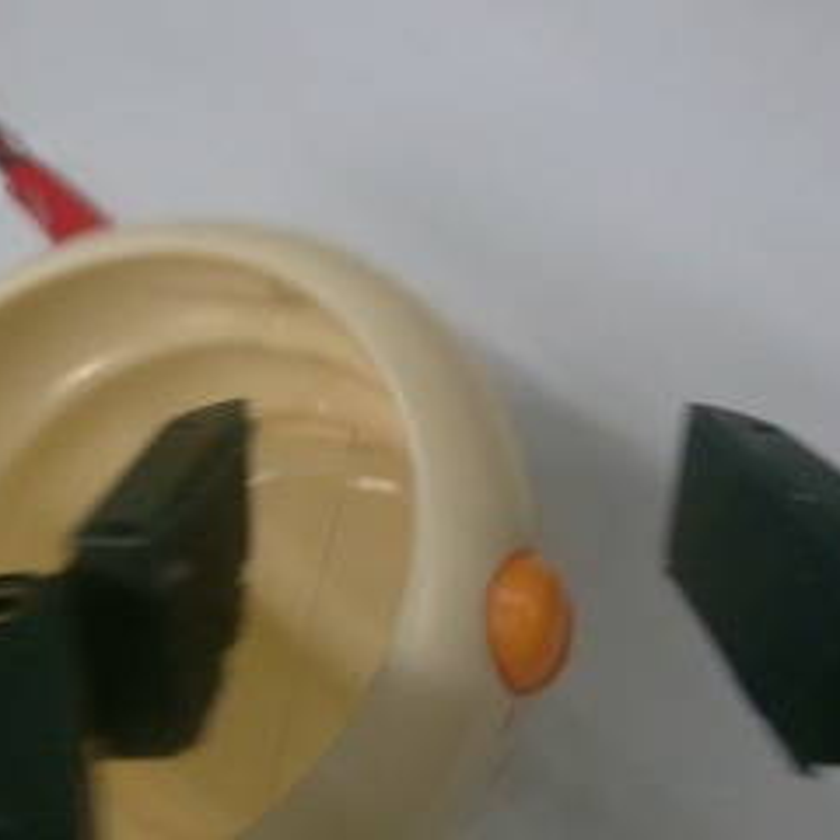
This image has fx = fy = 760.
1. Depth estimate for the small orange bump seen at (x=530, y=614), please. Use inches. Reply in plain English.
The z-distance from the camera to the small orange bump seen at (x=530, y=614) is 3.3 in.
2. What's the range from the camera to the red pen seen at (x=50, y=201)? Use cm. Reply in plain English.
Along the camera's viewing axis, the red pen seen at (x=50, y=201) is 23.7 cm out.
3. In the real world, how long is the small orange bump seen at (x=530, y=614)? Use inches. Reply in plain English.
The estimate for the length of the small orange bump seen at (x=530, y=614) is 0.6 in.
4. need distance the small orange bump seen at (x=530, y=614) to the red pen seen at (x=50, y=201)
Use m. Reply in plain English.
Between the small orange bump seen at (x=530, y=614) and the red pen seen at (x=50, y=201), the distance is 0.214 m.
